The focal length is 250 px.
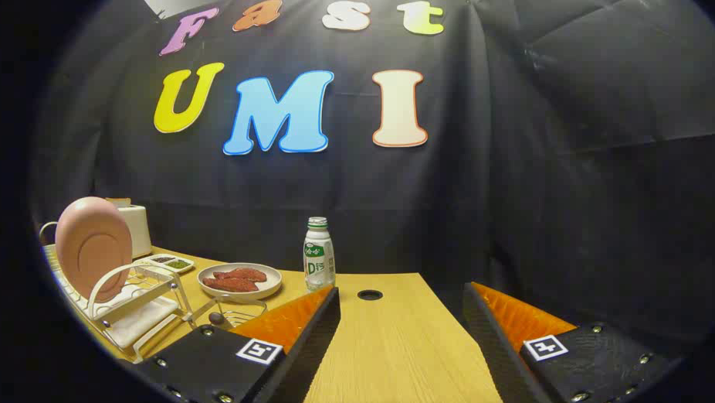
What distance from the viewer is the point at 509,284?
60.4 centimetres

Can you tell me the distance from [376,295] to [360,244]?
0.841 ft

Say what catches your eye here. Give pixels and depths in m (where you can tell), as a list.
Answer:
- white bottle [317,256]: 0.443 m
- shallow bowl [250,280]: 0.516 m
- white dish rack [134,307]
- pink plate [94,245]
- dark rounded knob [216,319]
- small twin-compartment dish [168,262]

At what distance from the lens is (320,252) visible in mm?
446

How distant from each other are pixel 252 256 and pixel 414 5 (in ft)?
4.064

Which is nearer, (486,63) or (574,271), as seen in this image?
(574,271)

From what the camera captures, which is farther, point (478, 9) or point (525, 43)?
point (478, 9)

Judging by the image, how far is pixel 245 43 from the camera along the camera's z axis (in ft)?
2.361

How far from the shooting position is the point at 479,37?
2.214 ft

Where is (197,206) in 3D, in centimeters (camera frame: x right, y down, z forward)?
(-51.3, 2.4, 68.8)

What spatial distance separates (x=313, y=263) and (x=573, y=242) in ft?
1.795

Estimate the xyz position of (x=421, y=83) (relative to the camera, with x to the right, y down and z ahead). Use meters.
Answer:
(0.194, -0.439, 0.716)

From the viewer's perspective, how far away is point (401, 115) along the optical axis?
2.323ft

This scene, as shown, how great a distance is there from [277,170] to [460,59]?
74.6cm

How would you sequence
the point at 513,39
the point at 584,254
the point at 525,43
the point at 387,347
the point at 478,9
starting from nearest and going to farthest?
the point at 387,347, the point at 584,254, the point at 525,43, the point at 513,39, the point at 478,9

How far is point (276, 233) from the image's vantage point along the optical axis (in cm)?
68.7

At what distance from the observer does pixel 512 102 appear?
1.966ft

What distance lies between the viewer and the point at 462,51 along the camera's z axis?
704 mm
